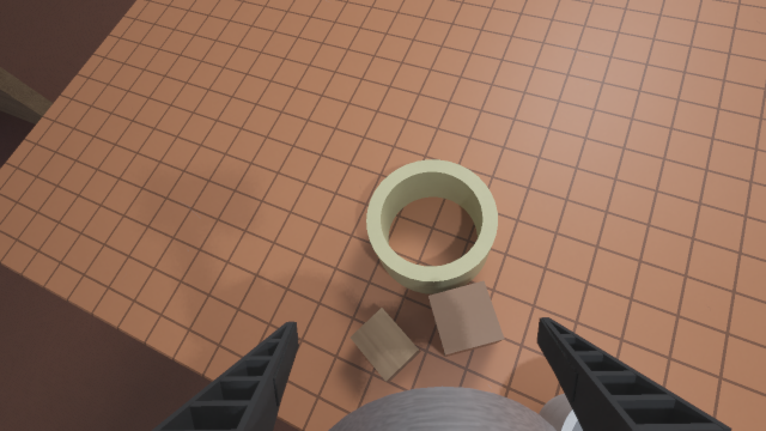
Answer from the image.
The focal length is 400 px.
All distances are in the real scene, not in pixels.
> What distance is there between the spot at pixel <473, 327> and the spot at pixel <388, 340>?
6 cm
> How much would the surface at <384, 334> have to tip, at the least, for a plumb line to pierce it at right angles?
0°
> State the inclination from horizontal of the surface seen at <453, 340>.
0°
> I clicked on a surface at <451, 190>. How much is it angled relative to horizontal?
90°
